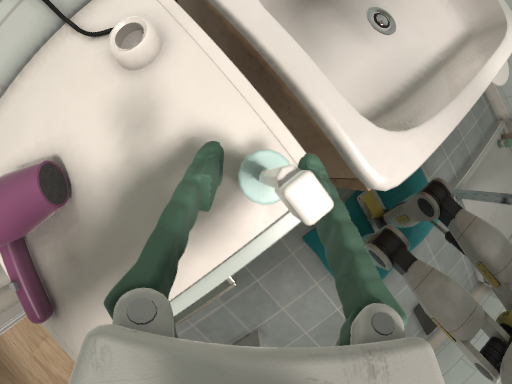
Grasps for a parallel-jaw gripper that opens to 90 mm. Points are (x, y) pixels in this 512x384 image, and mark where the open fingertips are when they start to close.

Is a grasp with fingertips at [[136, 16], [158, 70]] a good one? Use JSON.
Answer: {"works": true}

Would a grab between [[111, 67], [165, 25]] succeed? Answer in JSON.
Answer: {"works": true}

